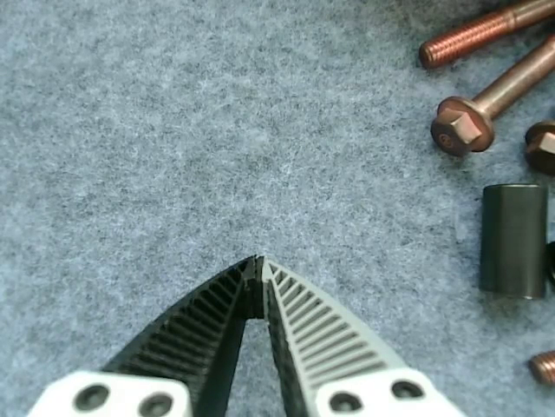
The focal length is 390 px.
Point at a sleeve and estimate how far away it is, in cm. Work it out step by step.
Location: (512, 239)
Edge pixels: (512, 295), (514, 184)
Span in the image = √((514 - 512)² + (295 - 184)²) = 111 px
Actual span ≈ 3.3 cm
Depth = focal length × actual span / span in the image = 390 × 3.3 / 111 = 11.6 cm
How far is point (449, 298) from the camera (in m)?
0.13
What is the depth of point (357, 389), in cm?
7.2
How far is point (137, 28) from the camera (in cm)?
13.9
